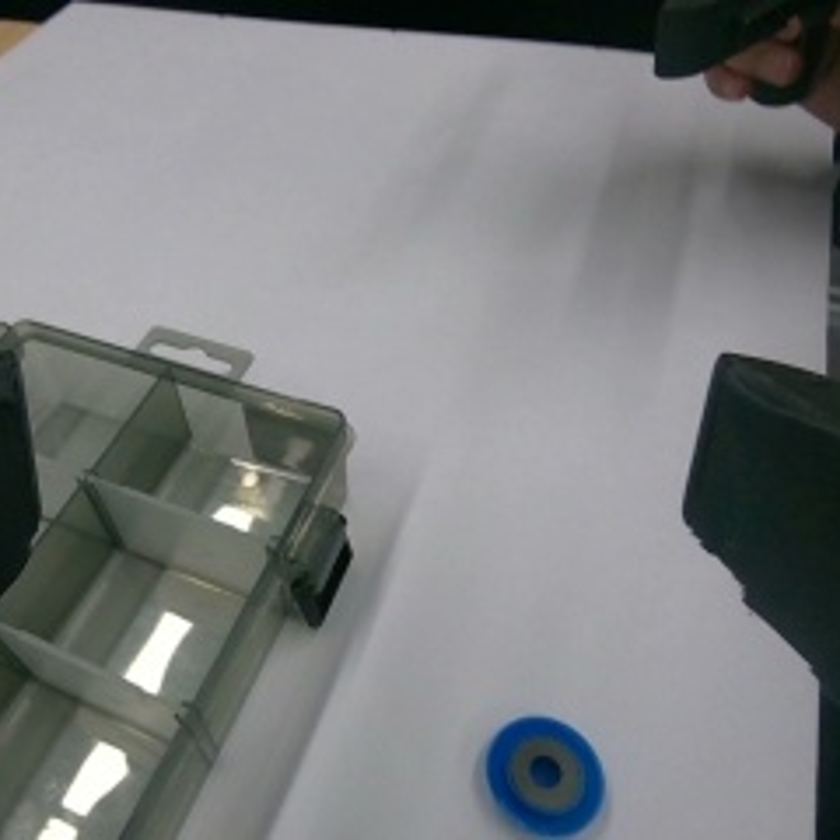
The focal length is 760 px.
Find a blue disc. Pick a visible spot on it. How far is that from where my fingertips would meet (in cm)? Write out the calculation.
Where the fingertips would meet: at (345, 387), depth ≈ 10.8 cm
Blue disc: at (544, 778), depth ≈ 19.5 cm
Ahead = object depth − fingertip depth = 19.5 − 10.8 = 8.7 cm
Right of the fingertips ≈ 5.5 cm
Down from the fingertips ≈ 9.7 cm
Straight-line distance = √(ahead² + right² + down²) = √(8.7² + 5.5² + 9.7²) = 14.1 cm
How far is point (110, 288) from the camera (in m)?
0.349
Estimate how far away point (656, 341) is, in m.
0.298
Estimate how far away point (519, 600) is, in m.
0.233
